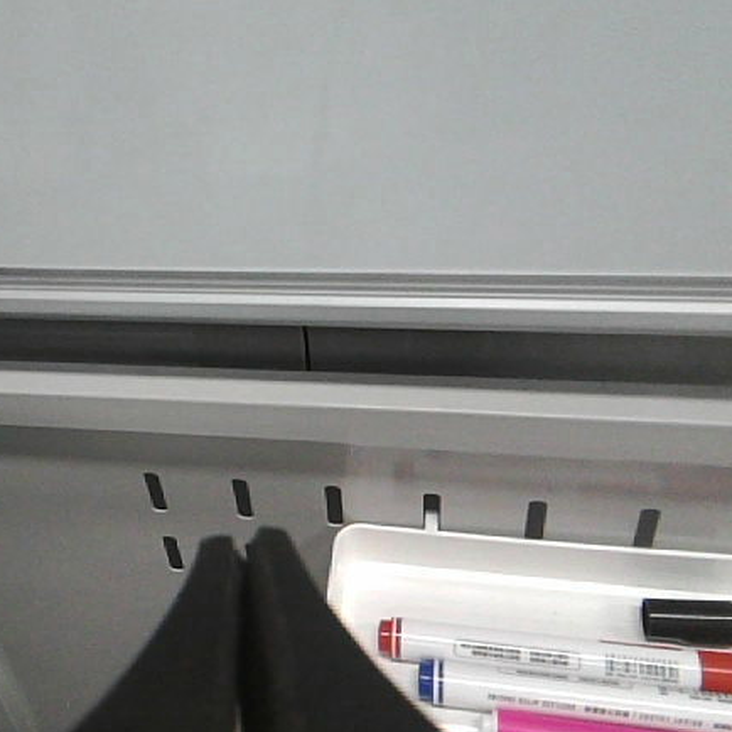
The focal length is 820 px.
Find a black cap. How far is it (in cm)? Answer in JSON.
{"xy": [688, 621], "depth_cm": 30.8}
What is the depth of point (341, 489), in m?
0.342
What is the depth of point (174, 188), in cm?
26.3
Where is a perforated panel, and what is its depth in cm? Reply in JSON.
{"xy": [80, 523], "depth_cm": 39.0}
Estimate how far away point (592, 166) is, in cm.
23.3
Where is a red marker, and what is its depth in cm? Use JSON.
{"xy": [584, 656], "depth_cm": 30.2}
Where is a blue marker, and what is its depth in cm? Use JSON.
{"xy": [601, 697], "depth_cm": 29.1}
